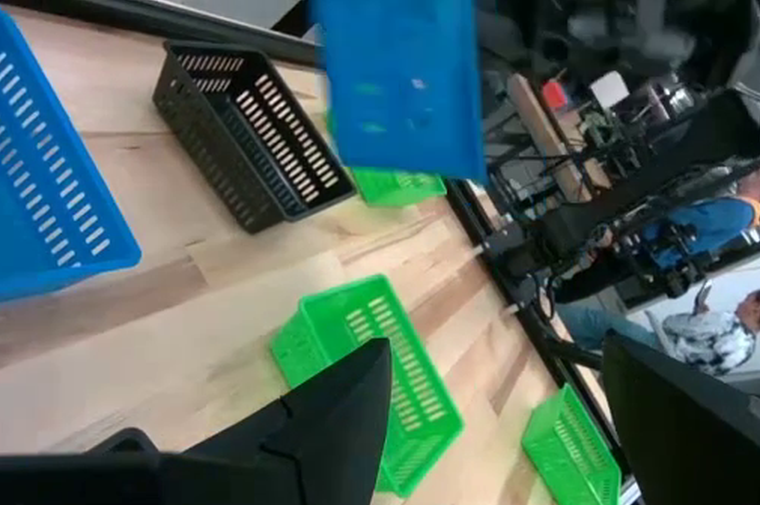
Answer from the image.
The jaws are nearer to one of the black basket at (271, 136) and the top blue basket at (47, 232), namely the top blue basket.
